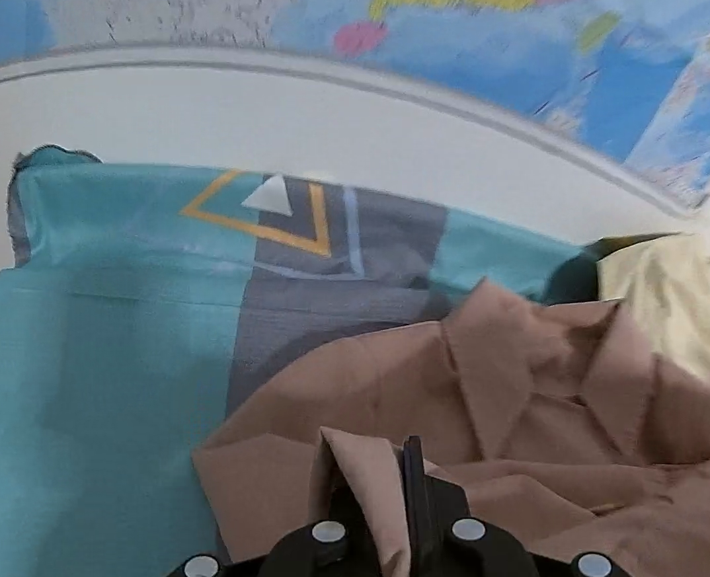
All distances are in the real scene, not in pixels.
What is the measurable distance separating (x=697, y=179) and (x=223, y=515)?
21.33 inches

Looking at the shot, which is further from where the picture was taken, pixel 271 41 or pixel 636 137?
pixel 636 137

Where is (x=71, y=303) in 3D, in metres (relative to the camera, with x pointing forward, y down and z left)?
(0.258, 0.003, 0.218)

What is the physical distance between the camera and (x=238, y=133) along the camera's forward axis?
1.024 feet

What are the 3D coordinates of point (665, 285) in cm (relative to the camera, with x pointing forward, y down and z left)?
(32.7, -1.4, -31.2)

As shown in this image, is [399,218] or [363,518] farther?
[399,218]

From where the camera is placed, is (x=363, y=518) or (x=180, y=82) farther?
(x=180, y=82)

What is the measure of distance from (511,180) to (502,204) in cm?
2.8

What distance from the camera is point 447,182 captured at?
358mm

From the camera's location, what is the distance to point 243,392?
0.246 meters

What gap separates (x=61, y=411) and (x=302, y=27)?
0.306m

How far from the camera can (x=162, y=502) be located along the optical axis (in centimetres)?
18.5

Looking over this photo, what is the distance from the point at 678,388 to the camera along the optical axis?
10.16 inches

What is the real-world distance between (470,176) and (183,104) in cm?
25.6

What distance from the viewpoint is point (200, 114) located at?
29.6 cm

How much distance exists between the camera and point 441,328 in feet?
0.908

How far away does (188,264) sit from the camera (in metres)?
0.320

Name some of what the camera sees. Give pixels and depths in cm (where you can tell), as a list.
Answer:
- dusty-pink collared jacket (524, 424)
- cream garment (689, 305): 32.4 cm
